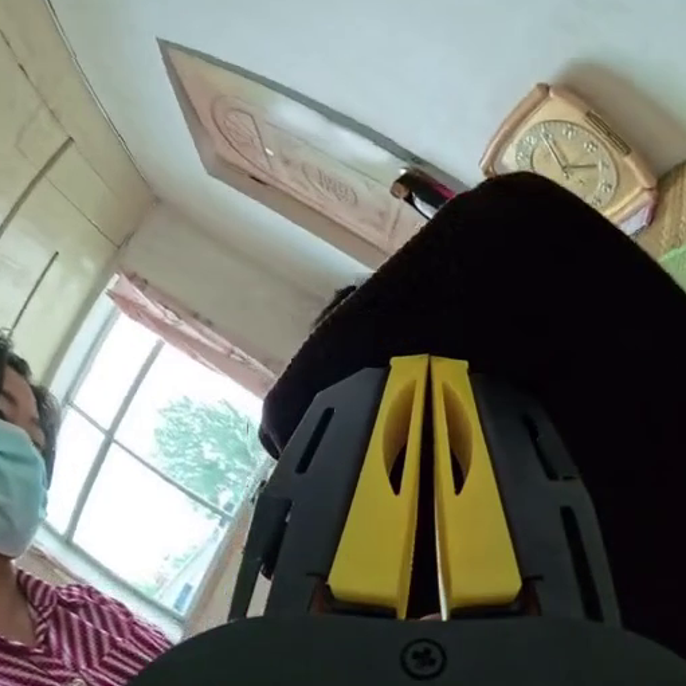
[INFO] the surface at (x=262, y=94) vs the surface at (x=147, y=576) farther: The surface at (x=147, y=576)
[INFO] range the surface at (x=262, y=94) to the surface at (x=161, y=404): 11.7 ft
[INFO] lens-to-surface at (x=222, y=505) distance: 12.8 ft
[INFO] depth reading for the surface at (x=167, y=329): 12.9 ft
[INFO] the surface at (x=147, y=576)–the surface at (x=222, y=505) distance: 4.9 ft
